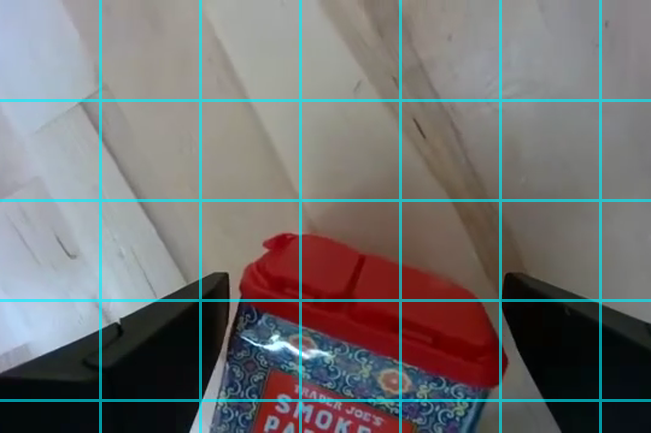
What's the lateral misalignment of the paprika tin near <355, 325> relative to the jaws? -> It comes to 5 millimeters left.
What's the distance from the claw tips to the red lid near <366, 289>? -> About 14 millimeters from the red lid near <366, 289>.
